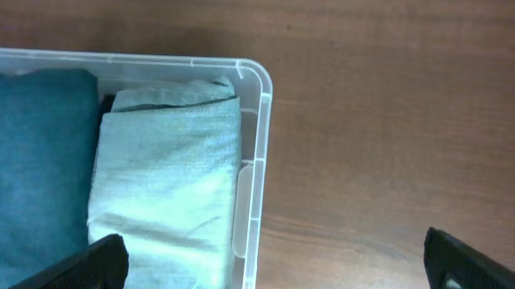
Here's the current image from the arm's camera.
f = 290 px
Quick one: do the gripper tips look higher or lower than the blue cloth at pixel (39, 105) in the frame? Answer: lower
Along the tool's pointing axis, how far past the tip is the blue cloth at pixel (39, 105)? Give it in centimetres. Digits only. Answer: 19.0
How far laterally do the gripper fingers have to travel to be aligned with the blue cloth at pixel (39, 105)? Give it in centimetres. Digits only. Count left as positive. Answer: 21.5
